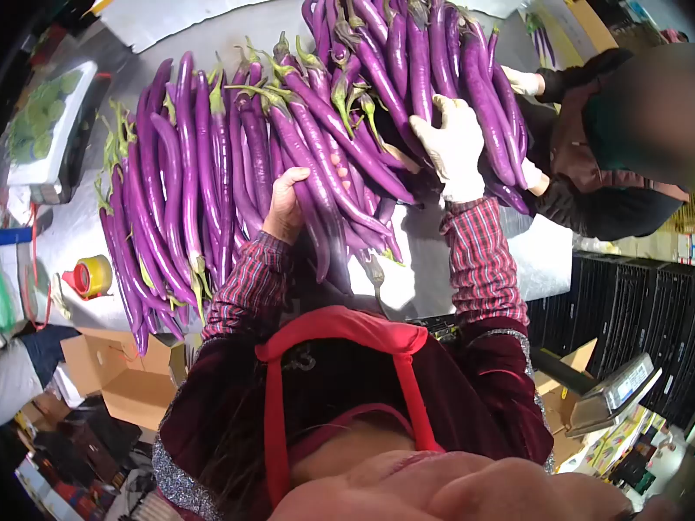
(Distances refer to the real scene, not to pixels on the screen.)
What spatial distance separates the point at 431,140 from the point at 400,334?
0.263m

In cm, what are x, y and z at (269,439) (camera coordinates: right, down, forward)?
(-6.5, 14.1, 17.0)

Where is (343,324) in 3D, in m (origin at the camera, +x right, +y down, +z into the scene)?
(-0.005, 0.072, 0.292)

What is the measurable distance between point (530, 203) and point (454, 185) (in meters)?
0.414

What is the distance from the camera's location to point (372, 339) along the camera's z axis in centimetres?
27.7

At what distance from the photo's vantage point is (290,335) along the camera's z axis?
28.3cm

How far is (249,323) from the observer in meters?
0.368

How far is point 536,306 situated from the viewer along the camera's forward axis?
4.547ft

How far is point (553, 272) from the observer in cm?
61.3

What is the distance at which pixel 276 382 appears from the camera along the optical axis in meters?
0.224

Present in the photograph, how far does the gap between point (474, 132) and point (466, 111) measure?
0.034 metres

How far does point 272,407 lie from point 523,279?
0.688 m

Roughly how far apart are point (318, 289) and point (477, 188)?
0.387 m

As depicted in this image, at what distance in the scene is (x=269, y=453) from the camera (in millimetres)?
160

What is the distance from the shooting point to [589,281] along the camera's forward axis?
3.085ft

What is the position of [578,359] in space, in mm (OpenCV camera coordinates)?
(740, 322, 572)

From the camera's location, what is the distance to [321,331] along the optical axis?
0.919 feet
